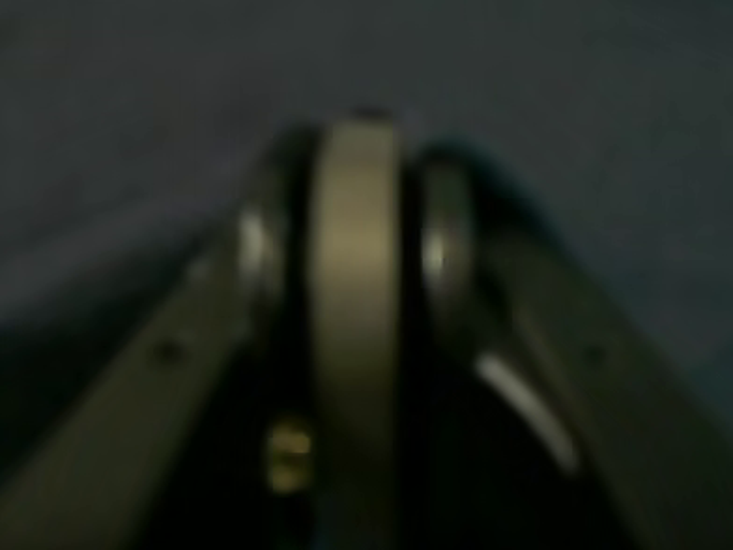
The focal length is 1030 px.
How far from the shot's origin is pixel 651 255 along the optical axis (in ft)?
0.665

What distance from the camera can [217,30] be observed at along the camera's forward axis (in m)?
0.222

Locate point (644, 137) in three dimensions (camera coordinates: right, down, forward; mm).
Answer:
(57, -28, 208)

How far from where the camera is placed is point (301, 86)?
0.218m

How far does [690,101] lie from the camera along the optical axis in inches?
8.20

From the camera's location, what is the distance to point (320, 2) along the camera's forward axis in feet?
0.725

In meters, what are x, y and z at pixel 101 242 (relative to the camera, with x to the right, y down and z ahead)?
(-0.055, -0.007, 0.215)

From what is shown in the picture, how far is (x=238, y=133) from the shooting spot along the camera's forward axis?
0.711 feet

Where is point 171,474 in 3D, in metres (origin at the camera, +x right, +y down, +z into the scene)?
(-0.013, 0.014, 0.071)

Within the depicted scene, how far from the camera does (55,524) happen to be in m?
0.066

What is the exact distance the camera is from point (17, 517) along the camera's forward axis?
67 millimetres

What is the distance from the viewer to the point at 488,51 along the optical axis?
0.705ft
